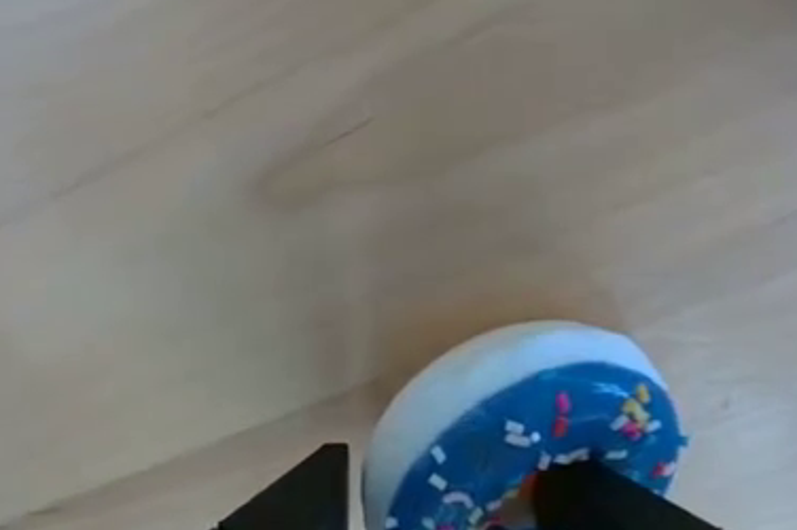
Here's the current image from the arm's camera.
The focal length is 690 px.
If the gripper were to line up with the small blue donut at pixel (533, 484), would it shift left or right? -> right
